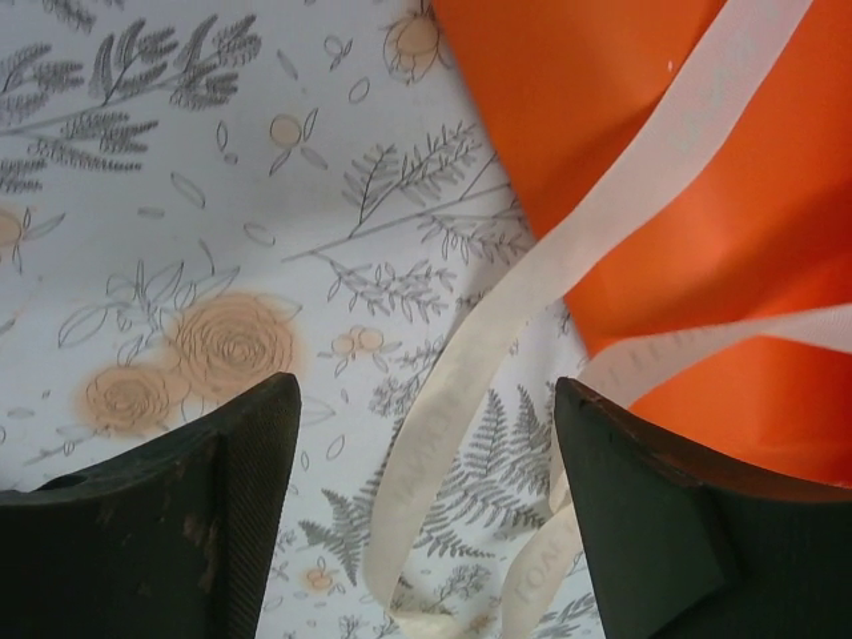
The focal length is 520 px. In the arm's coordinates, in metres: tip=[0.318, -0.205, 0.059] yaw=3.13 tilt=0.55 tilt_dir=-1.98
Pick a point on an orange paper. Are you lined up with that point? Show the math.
Orange paper: at (566, 79)
Spot straight below the gripper: (396, 324)
Error right in the image ≈ 0.042 m
Error up in the image ≈ 0.081 m
Image right, in the arm's axes = (cos(yaw), sin(yaw)) = (cos(3.13), sin(3.13)) = (-1.000, 0.012)
Image up, in the arm's axes = (-sin(yaw), cos(yaw)) = (-0.012, -1.000)
Move = error right × image right + error up × image up = 0.042 × (-1.000, 0.012) + 0.081 × (-0.012, -1.000) = (-0.043, -0.080) m
Target = tip + move = (0.318, -0.205) + (-0.043, -0.080) = (0.275, -0.285) m
Length of the move = √((-0.043)² + (-0.080)²) = 0.091 m
Lined up (within 0.02 m)? 0.091 ≥ 0.02, so no
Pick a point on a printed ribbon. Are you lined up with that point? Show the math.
Printed ribbon: at (732, 60)
Spot straight below the gripper: (396, 324)
Error right in the image ≈ 0.083 m
Error up in the image ≈ 0.086 m
Image right, in the arm's axes = (cos(yaw), sin(yaw)) = (cos(3.13), sin(3.13)) = (-1.000, 0.012)
Image up, in the arm's axes = (-sin(yaw), cos(yaw)) = (-0.012, -1.000)
Move = error right × image right + error up × image up = 0.083 × (-1.000, 0.012) + 0.086 × (-0.012, -1.000) = (-0.084, -0.085) m
Target = tip + move = (0.318, -0.205) + (-0.084, -0.085) = (0.234, -0.290) m
Length of the move = √((-0.084)² + (-0.085)²) = 0.120 m
Lined up (within 0.02 m)? 0.120 ≥ 0.02, so no
